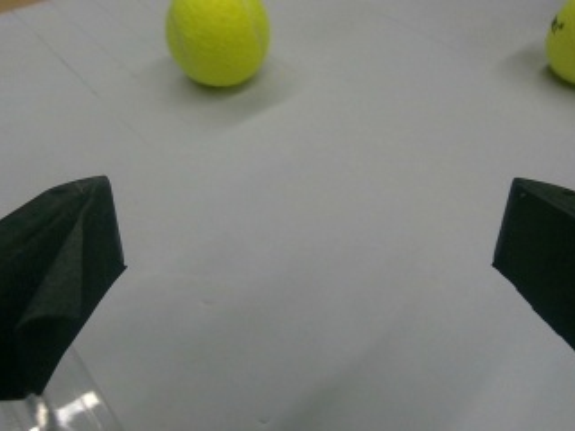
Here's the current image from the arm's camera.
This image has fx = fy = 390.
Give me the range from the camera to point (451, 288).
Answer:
approximately 182 mm
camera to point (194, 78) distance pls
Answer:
approximately 254 mm
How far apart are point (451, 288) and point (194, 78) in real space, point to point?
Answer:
approximately 198 mm
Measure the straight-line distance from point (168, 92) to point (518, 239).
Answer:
approximately 246 mm
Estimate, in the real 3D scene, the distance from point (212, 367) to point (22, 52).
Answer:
approximately 289 mm
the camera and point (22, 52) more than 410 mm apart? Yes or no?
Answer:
no
